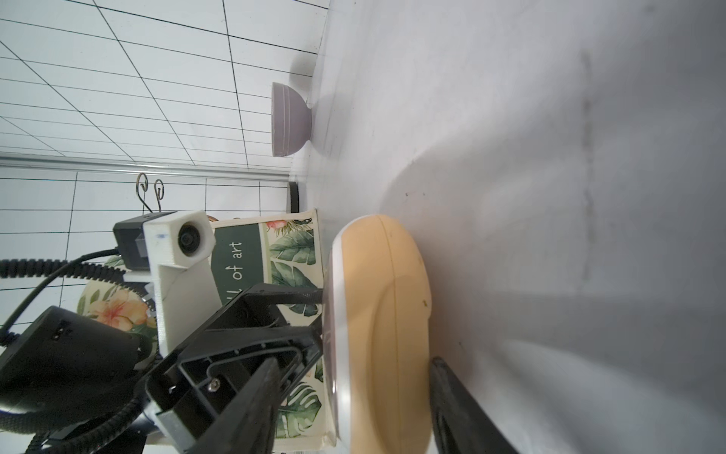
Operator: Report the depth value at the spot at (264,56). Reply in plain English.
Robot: Roughly 426 millimetres from the viewpoint.
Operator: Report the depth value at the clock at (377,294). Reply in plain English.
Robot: Roughly 94 millimetres from the viewpoint.
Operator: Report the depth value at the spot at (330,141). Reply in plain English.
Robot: Roughly 327 millimetres from the viewpoint.
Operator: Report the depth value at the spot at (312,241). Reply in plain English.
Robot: Roughly 403 millimetres from the viewpoint.
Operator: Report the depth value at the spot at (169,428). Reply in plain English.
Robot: Roughly 144 millimetres from the viewpoint.
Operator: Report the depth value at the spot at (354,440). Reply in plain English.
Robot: Roughly 86 millimetres from the viewpoint.
